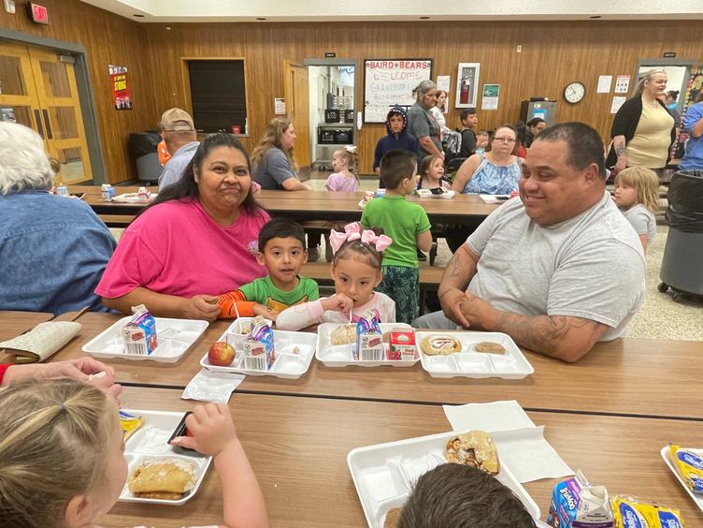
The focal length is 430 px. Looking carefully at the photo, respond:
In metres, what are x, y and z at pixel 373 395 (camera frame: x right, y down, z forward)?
(0.06, 0.36, 1.19)

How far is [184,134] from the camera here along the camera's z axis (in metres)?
3.75

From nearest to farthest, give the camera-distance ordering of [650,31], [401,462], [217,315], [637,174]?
[401,462] → [217,315] → [637,174] → [650,31]

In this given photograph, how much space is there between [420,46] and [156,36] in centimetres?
526

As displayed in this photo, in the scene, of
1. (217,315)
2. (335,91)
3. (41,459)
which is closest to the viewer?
(41,459)

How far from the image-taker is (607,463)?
0.96 metres

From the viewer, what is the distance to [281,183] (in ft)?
14.2

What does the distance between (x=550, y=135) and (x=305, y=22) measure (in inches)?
317

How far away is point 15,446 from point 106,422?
0.39ft

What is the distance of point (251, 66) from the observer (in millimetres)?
8672

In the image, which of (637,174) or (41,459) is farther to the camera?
(637,174)

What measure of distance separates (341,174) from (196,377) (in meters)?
3.76

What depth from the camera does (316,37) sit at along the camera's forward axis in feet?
27.5

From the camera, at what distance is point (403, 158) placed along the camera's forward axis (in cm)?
284

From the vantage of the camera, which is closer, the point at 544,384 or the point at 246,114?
the point at 544,384

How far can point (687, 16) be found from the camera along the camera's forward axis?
7.48 m

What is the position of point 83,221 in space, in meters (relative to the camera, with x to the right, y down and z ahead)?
(-1.10, -0.18, 1.78)

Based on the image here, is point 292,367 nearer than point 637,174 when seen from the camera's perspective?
Yes

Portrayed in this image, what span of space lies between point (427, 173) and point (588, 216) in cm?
288

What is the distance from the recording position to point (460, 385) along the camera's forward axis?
4.12ft

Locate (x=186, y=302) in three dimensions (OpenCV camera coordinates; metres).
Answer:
(-0.62, 0.15, 1.63)

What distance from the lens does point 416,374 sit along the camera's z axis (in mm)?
1303

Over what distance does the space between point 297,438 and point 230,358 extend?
0.39 m
